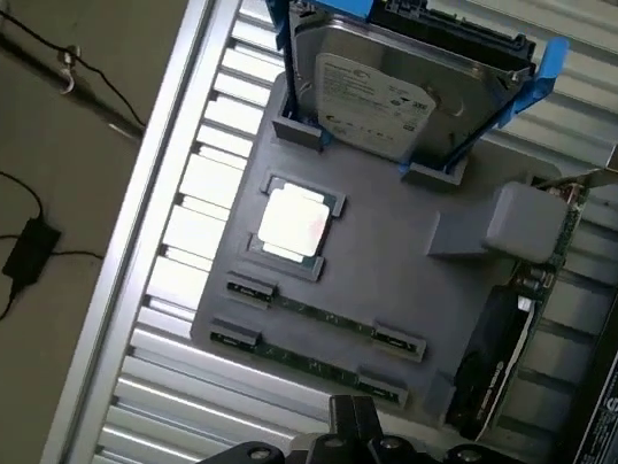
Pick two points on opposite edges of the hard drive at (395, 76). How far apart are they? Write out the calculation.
Real size ≈ 9.8 cm
Edges: (291, 39), (497, 112)
Size in the image = √((497 - 291)² + (112 - 39)²) = 219 px
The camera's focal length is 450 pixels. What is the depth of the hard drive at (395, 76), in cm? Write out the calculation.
Distance = focal length · real size / size in the image = 450 · 9.8 / 219 = 20.1 cm
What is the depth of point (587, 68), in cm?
32.5
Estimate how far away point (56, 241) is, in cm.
116.5
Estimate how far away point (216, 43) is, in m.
0.327
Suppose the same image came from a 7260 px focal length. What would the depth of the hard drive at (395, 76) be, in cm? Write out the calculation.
Distance = focal length · real size / size in the image = 7260 · 9.8 / 219 = 324.9 cm
